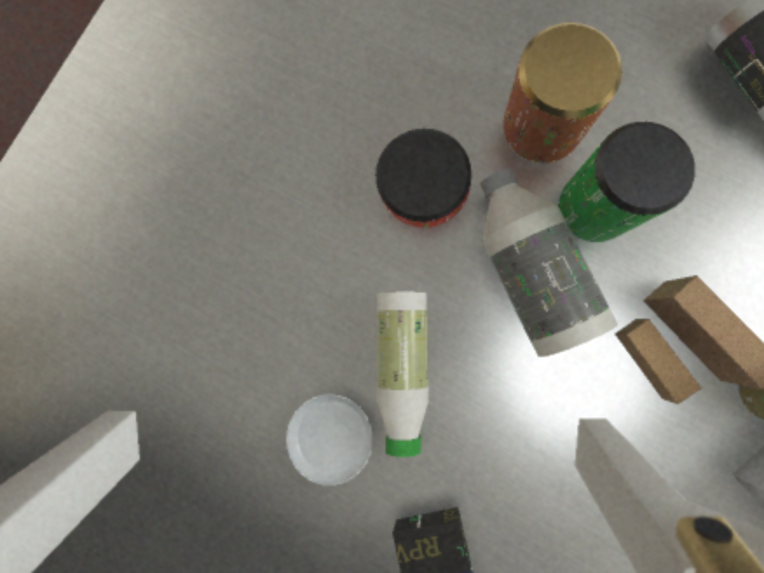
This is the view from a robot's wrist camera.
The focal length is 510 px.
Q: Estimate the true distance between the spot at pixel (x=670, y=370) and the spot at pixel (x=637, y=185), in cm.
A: 16.5cm.
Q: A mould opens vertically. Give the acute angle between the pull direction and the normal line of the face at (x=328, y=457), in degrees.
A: 0°.
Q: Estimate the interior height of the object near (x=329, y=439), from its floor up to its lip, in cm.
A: 1.0cm.
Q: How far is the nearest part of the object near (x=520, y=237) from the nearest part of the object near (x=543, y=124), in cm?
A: 2.5cm.
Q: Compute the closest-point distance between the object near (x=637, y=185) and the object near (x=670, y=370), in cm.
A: 7.2cm.
